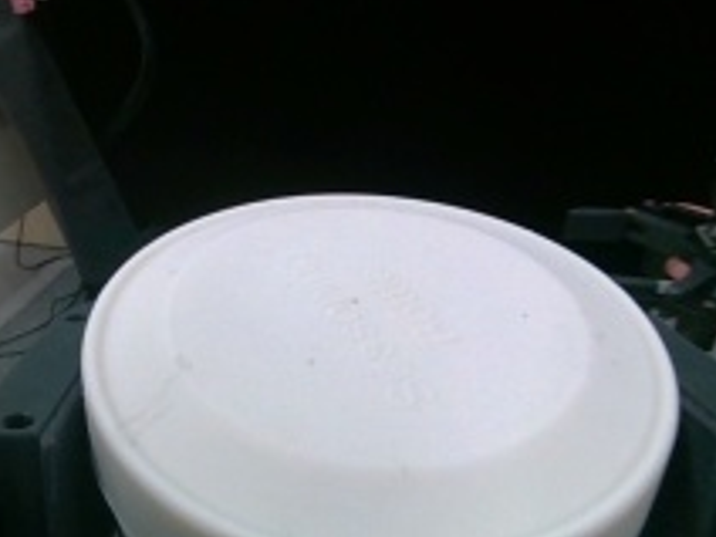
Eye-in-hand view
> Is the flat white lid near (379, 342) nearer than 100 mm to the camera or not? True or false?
True
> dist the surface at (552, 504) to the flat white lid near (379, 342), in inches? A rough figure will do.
approx 1 in
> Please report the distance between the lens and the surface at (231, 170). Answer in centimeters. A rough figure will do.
About 167 cm.
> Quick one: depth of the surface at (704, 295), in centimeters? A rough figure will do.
The depth is 60 cm.
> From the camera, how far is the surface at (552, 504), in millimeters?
Somewhere near 63 mm.
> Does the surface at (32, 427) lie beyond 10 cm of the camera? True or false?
False
